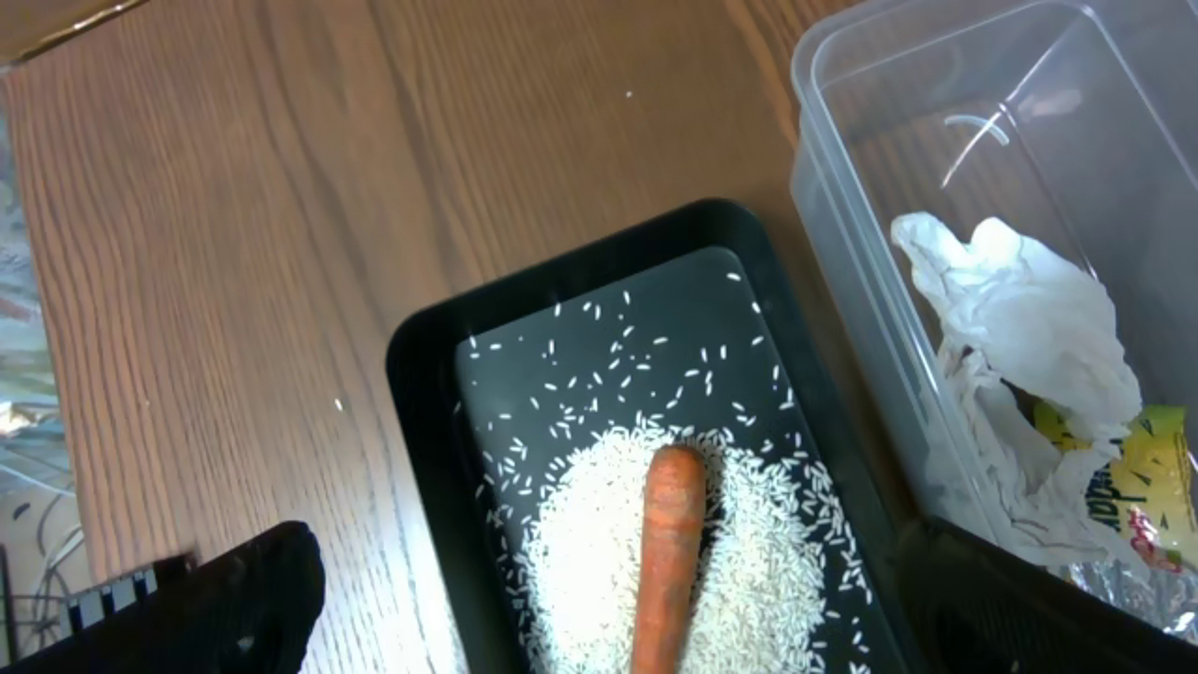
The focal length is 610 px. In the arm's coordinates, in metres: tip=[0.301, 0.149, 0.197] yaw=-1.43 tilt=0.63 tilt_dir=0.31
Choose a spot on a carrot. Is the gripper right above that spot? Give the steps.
Carrot: at (669, 543)
Going straight down, the gripper lands at: (650, 480)
Gap right in the picture ≈ 0.008 m
Gap up in the picture ≈ -0.027 m
Picture right, in the arm's axes = (cos(yaw), sin(yaw)) = (cos(-1.43), sin(-1.43)) = (0.140, -0.990)
Picture up, in the arm's axes = (-sin(yaw), cos(yaw)) = (0.990, 0.140)
Move = gap right · picture right + gap up · picture up = 0.008 · (0.140, -0.990) + (-0.027) · (0.990, 0.140) = (-0.026, -0.012) m
Goal = tip + move = (0.301, 0.149) + (-0.026, -0.012) = (0.275, 0.137) m
Distance to move = √((-0.026)² + (-0.012)²) = 0.029 m
Lined up (within 0.02 m)? 0.029 ≥ 0.02, so no
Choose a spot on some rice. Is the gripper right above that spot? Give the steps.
Rice: at (760, 573)
Going straight down, the gripper lands at: (650, 480)
Gap right in the picture ≈ 0.050 m
Gap up in the picture ≈ -0.044 m
Picture right, in the arm's axes = (cos(yaw), sin(yaw)) = (cos(-1.43), sin(-1.43)) = (0.140, -0.990)
Picture up, in the arm's axes = (-sin(yaw), cos(yaw)) = (0.990, 0.140)
Move = gap right · picture right + gap up · picture up = 0.050 · (0.140, -0.990) + (-0.044) · (0.990, 0.140) = (-0.037, -0.056) m
Goal = tip + move = (0.301, 0.149) + (-0.037, -0.056) = (0.264, 0.093) m
Distance to move = √((-0.037)² + (-0.056)²) = 0.067 m
Lined up (within 0.02 m)? 0.067 ≥ 0.02, so no
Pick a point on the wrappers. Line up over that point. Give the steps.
Wrappers: at (1021, 321)
Going straight down, the gripper lands at: (650, 480)
Gap right in the picture ≈ 0.157 m
Gap up in the picture ≈ 0.068 m
Picture right, in the arm's axes = (cos(yaw), sin(yaw)) = (cos(-1.43), sin(-1.43)) = (0.140, -0.990)
Picture up, in the arm's axes = (-sin(yaw), cos(yaw)) = (0.990, 0.140)
Move = gap right · picture right + gap up · picture up = 0.157 · (0.140, -0.990) + 0.068 · (0.990, 0.140) = (0.089, -0.146) m
Goal = tip + move = (0.301, 0.149) + (0.089, -0.146) = (0.390, 0.003) m
Distance to move = √(0.089² + (-0.146)²) = 0.171 m
Lined up already (within 0.02 m)? 0.171 ≥ 0.02, so no
